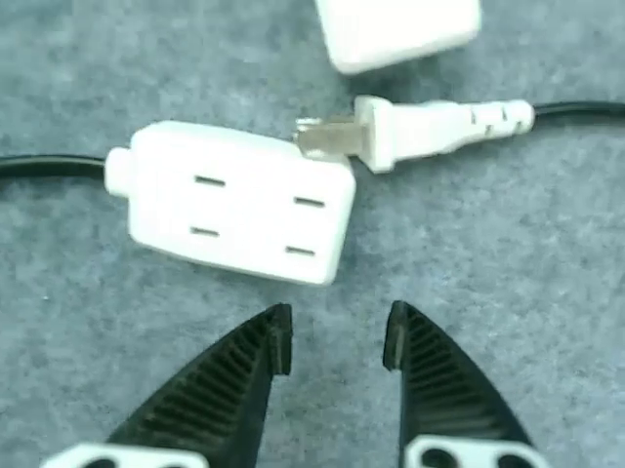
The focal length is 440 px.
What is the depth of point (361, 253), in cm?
12.4
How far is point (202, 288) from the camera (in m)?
0.13
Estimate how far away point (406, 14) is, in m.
0.08
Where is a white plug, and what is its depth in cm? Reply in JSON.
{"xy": [229, 199], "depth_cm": 9.8}
